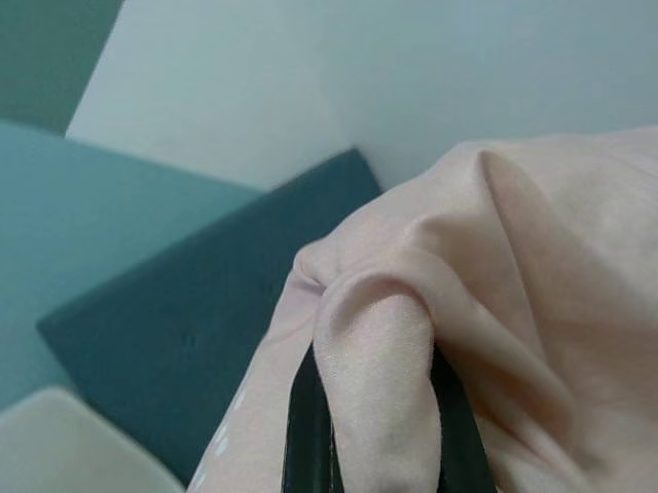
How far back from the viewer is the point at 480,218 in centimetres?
8.4

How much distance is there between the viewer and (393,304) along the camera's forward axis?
66mm

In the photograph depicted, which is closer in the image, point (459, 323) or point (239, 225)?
point (459, 323)

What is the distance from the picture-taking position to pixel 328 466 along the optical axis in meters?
0.063

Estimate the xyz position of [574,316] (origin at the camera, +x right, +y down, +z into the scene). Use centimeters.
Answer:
(5.6, 1.7, 9.5)

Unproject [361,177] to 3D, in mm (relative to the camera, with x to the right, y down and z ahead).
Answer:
(79, -156, 1020)

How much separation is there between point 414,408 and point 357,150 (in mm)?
973

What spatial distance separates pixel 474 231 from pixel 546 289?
28 mm

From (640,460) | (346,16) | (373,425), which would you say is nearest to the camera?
(373,425)

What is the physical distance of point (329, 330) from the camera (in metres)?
0.066

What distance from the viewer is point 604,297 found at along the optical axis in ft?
0.310

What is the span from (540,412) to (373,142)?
2.959 ft

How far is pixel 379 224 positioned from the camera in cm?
9.0

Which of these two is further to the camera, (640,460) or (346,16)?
(346,16)

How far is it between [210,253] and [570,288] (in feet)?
2.848

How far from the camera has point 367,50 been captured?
84.3 cm

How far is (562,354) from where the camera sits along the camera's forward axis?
0.095 m

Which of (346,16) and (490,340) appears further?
(346,16)

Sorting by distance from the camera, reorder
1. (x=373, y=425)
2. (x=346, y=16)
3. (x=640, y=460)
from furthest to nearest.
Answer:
(x=346, y=16) → (x=640, y=460) → (x=373, y=425)

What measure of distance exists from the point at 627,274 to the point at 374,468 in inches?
3.00

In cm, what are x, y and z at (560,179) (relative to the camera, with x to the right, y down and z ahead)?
(5.9, -1.6, 10.6)

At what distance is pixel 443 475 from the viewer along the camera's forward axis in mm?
61
